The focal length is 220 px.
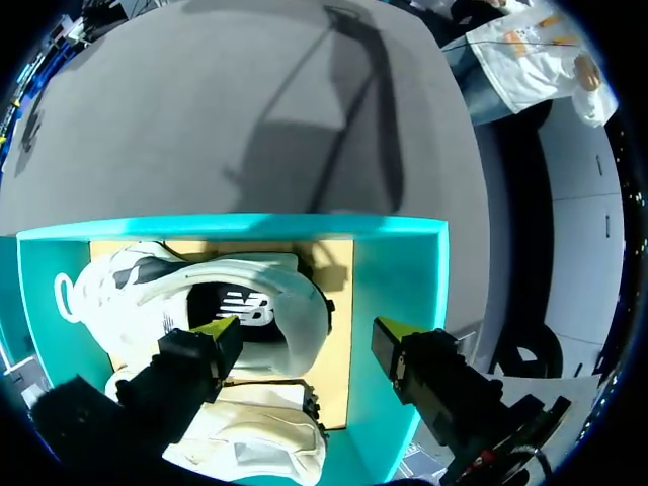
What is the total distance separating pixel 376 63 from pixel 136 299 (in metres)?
0.426

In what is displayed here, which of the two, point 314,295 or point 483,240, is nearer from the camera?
point 314,295

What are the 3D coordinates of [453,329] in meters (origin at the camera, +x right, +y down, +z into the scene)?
(0.222, 0.142, 0.278)

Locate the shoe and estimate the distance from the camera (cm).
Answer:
(153, 294), 10.5 cm

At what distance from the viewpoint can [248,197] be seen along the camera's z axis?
21.7 cm

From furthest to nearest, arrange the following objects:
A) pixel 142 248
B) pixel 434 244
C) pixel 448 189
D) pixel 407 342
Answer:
pixel 448 189 > pixel 142 248 > pixel 434 244 > pixel 407 342

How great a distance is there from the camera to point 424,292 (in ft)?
0.375

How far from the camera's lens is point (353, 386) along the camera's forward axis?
0.722 ft

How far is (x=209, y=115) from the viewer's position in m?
0.206

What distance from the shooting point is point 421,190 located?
0.259m

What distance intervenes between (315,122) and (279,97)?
5.8 centimetres

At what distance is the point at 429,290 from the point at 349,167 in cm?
17.5

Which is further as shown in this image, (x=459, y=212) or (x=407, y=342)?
(x=459, y=212)

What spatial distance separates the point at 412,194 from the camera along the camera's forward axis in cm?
25.6

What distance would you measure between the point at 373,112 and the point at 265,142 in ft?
0.494

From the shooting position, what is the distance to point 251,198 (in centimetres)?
21.8

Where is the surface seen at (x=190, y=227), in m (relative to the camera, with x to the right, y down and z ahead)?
(-0.052, -0.006, 0.078)

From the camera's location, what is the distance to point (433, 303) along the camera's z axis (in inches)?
4.16
